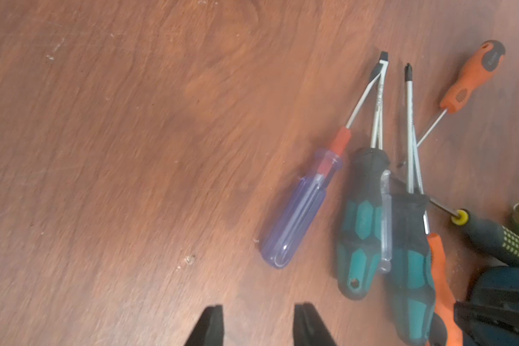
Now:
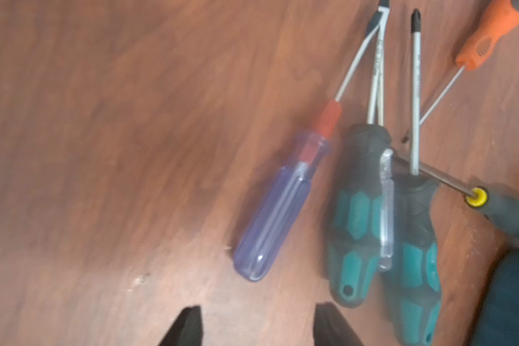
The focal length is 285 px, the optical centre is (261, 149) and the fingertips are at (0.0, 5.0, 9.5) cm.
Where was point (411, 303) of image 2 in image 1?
[413, 300]
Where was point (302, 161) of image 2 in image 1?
[319, 173]
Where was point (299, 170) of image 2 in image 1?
[317, 180]
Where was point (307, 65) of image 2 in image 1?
[324, 99]
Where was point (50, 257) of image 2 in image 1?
[122, 233]
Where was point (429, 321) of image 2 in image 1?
[429, 317]
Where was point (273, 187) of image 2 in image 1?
[295, 193]
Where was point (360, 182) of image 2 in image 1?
[365, 194]
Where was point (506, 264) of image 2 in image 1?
[483, 280]
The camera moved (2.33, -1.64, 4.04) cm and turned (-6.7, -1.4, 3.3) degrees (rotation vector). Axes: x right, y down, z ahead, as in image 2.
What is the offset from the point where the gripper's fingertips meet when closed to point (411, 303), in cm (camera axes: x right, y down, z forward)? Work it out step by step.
In image 1: (413, 300)
Lens distortion: small
With the camera's turn undone = (413, 300) rotated by (6.7, 1.4, -3.3) degrees = (421, 253)
Parallax in y = 253 - 303 = -50 px
Pixels from centre = 253 - 149 = 104 px
Depth = (focal length * move down - pixels from centre * move ahead) / parallax = (285 * (-1.64) - 104 * 4.04) / (-50) = (-467.4 - 420.16) / (-50) = -887.56 / (-50) = 17.8 cm
Right of the camera: about 9.4 cm
Down from the camera: about 9.0 cm
From the fingertips = (right, down, depth) - fingertips = (9.4, 9.0, 17.8) - (0.0, 5.0, 9.5) = (9.4, 4.0, 8.3) cm
Would closing now pinch that exact spot? no
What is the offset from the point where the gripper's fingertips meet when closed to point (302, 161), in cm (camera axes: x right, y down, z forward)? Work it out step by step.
In image 1: (319, 173)
Lens distortion: small
With the camera's turn undone = (319, 173) rotated by (6.7, 1.4, -3.3) degrees = (326, 136)
Parallax in y = 136 - 161 = -25 px
Pixels from centre = 136 - 149 = -13 px
Depth = (focal length * move down - pixels from centre * move ahead) / parallax = (285 * (-1.64) - (-13) * 4.04) / (-25) = (-467.4 - (-52.52)) / (-25) = -414.88 / (-25) = 16.6 cm
Right of the camera = (x - centre x) * depth / focal length = (302 - 261) * 16.6 / 285 = 2.4 cm
Down from the camera = (y - centre y) * depth / focal length = (161 - 149) * 16.6 / 285 = 0.7 cm
From the fingertips = (right, down, depth) - fingertips = (2.4, 0.7, 16.6) - (0.0, 5.0, 9.5) = (2.4, -4.3, 7.1) cm
Would closing now pinch that exact spot? no
